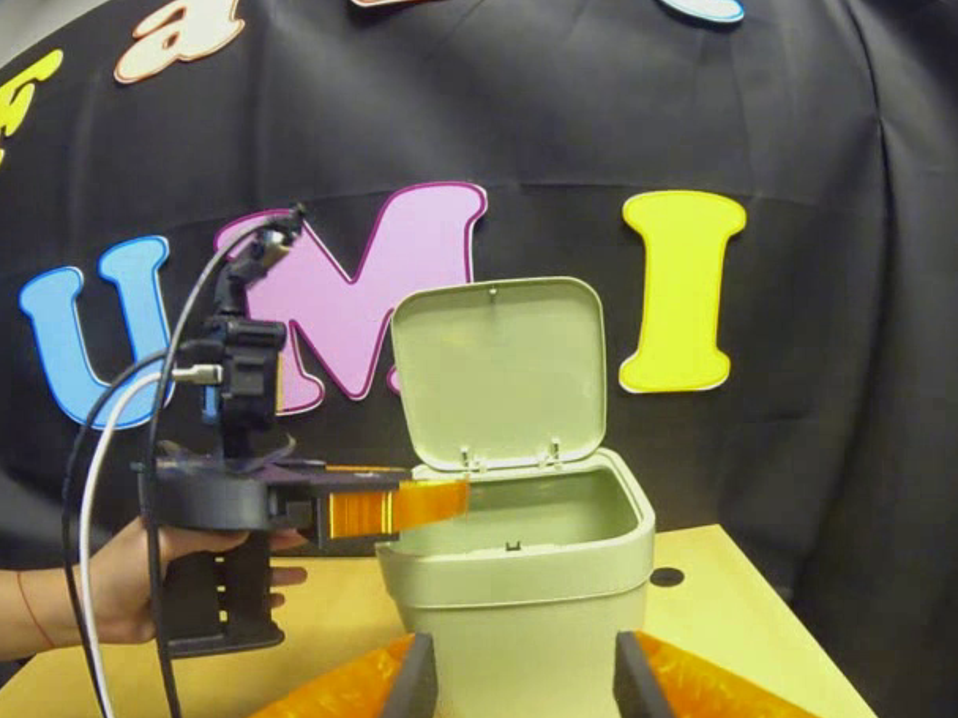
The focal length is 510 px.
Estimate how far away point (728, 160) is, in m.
0.53
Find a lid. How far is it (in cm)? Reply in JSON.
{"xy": [497, 341], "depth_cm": 45.2}
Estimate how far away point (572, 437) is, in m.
0.49
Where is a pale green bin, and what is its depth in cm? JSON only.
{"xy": [520, 578], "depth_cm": 31.0}
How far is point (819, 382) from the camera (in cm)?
66.2
